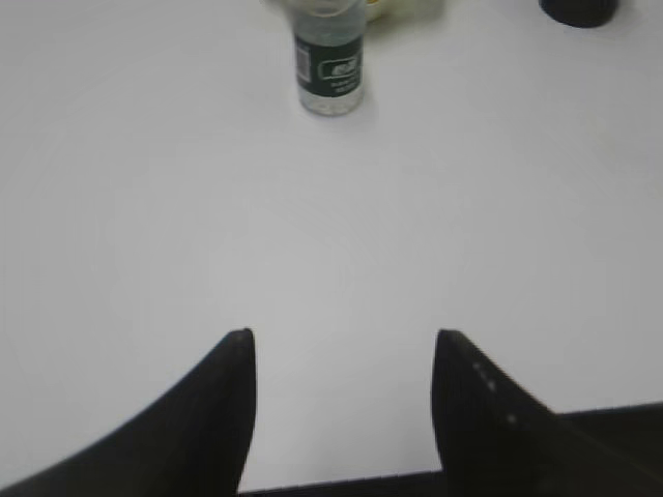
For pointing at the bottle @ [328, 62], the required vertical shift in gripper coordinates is up.
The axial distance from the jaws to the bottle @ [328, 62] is 13 inches.
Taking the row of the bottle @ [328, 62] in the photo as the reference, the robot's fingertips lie below it.
